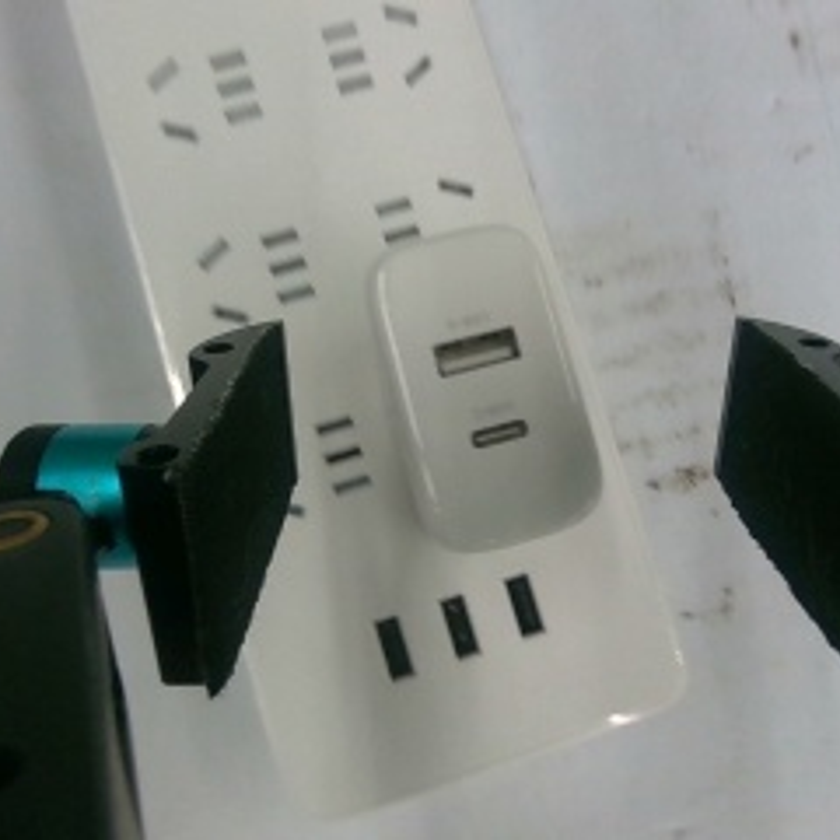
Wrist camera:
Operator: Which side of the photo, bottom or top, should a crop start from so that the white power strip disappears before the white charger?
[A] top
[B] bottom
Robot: [A] top
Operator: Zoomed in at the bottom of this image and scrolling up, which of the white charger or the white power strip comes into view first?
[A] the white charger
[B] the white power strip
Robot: [A] the white charger
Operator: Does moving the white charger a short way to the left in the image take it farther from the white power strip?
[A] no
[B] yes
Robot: [A] no
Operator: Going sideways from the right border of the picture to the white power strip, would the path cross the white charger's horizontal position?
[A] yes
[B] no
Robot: [A] yes
